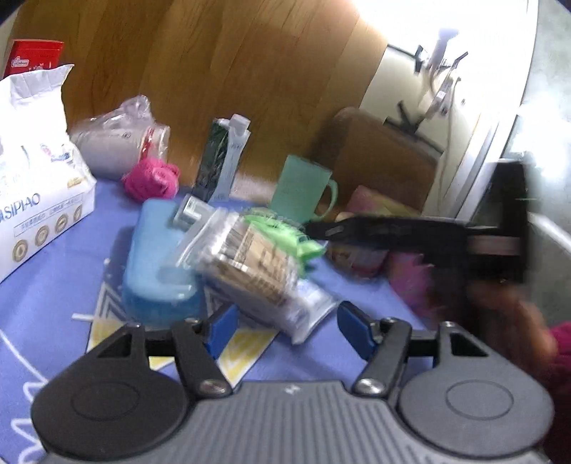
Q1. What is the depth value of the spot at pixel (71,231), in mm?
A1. 179 mm or so.

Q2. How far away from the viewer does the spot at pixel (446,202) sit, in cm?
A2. Depth: 69.9 cm.

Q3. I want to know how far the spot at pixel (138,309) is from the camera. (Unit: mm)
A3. 133 mm.

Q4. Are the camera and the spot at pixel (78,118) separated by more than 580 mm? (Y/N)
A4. N.

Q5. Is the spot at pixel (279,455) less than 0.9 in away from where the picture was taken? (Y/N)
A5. N.

